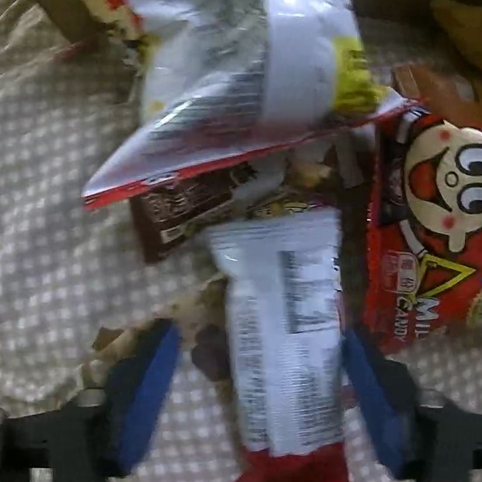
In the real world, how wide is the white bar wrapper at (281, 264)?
3.6 cm

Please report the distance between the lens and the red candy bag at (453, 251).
11.1 cm

